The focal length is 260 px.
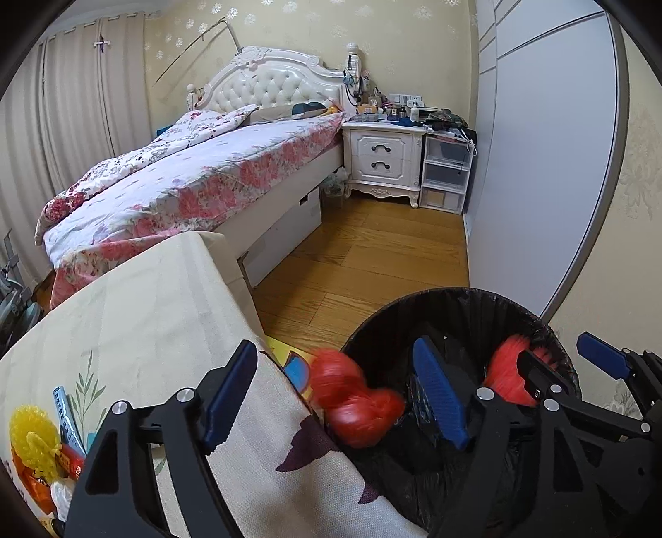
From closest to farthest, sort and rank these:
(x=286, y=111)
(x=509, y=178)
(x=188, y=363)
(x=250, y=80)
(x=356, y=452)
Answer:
(x=188, y=363) → (x=356, y=452) → (x=509, y=178) → (x=286, y=111) → (x=250, y=80)

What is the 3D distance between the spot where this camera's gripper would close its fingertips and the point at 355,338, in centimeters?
12.8

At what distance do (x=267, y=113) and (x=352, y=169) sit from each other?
0.782m

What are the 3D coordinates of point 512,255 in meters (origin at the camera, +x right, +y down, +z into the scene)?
(0.496, -0.065, 0.580)

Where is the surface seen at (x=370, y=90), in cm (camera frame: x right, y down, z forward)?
(26.9, -140.8, 151.6)

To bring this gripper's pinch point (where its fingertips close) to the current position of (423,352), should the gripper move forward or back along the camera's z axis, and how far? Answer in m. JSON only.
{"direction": "back", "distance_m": 0.028}

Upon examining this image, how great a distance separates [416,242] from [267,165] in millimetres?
863

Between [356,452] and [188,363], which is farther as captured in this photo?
[356,452]

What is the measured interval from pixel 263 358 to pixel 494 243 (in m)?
0.899

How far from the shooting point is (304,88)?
5.208 ft

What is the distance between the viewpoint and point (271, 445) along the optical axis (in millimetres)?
113

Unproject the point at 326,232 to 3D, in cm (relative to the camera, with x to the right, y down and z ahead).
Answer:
(-4.6, -26.0, 143.6)

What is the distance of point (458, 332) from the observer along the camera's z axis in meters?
0.282

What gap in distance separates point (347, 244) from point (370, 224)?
247 mm

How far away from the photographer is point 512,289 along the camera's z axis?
546 millimetres

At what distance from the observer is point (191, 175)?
2.036 ft

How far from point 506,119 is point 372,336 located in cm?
95.7

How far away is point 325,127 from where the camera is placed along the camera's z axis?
126.7 centimetres

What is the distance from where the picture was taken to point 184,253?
257 millimetres

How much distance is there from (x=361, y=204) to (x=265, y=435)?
5.552 feet

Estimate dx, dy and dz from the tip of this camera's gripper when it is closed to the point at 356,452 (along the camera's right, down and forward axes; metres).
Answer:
(0.020, 0.128, 0.066)

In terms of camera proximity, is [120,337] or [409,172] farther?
[409,172]

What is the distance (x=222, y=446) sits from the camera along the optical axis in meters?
0.110

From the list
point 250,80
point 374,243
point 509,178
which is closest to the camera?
point 509,178

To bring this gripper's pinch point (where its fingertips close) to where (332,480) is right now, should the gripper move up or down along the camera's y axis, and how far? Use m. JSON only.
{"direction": "down", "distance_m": 0.066}

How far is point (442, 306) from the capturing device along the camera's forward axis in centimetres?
28.4

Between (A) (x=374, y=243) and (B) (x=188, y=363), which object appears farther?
(A) (x=374, y=243)
